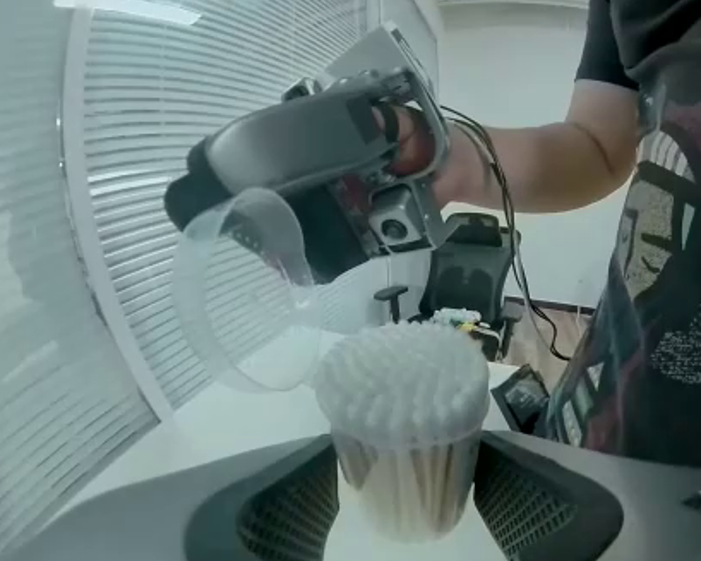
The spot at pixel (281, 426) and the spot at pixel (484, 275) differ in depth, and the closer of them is the spot at pixel (281, 426).
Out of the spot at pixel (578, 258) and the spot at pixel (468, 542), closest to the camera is the spot at pixel (468, 542).
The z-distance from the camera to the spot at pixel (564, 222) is 1.8m.
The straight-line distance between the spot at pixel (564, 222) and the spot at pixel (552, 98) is 1.0m.
